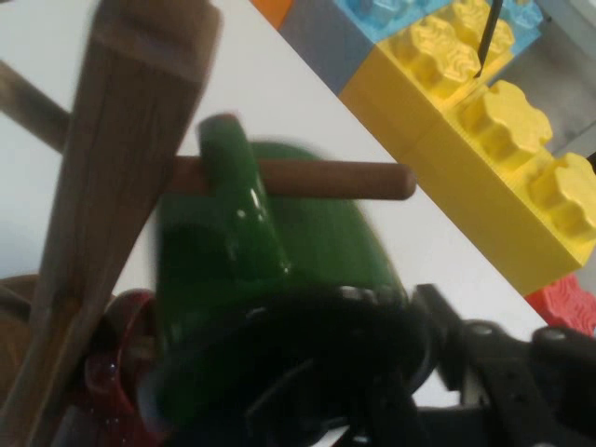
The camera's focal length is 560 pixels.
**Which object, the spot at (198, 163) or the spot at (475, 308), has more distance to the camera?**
The spot at (475, 308) is the farther one.

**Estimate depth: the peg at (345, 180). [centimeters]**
Maybe 13.6 centimeters.

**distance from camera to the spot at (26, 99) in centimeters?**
It's roughly 12.7 centimeters from the lens.

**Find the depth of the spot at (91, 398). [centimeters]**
Roughly 24.6 centimeters from the viewpoint.

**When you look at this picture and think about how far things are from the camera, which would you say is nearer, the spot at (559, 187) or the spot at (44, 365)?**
The spot at (44, 365) is nearer the lens.

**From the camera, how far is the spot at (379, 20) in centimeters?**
The depth is 89.8 centimeters.

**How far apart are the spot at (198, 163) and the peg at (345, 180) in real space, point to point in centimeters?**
approx 3.6 centimeters

